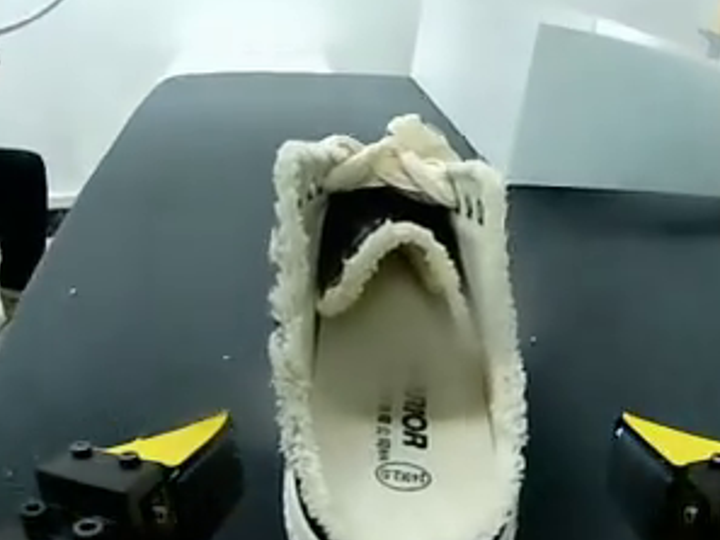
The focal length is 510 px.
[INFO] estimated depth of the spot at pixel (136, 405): 201 mm.
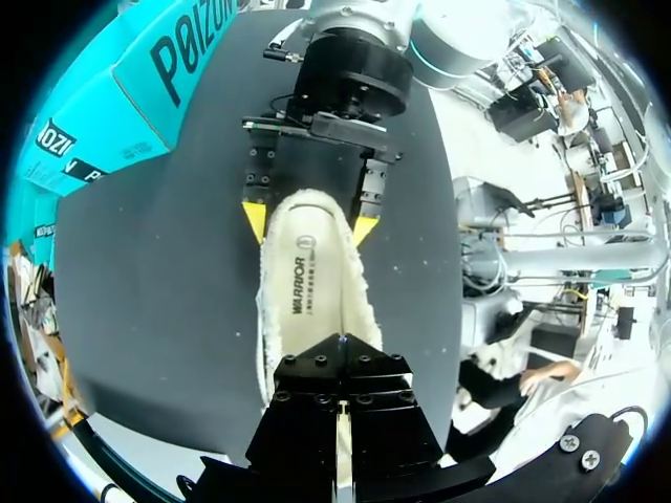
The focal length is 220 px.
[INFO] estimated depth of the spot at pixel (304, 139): 229 mm.
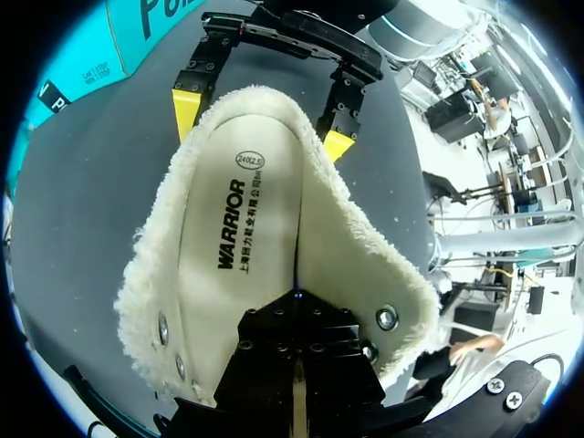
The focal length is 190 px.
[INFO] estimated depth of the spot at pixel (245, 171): 103 mm.
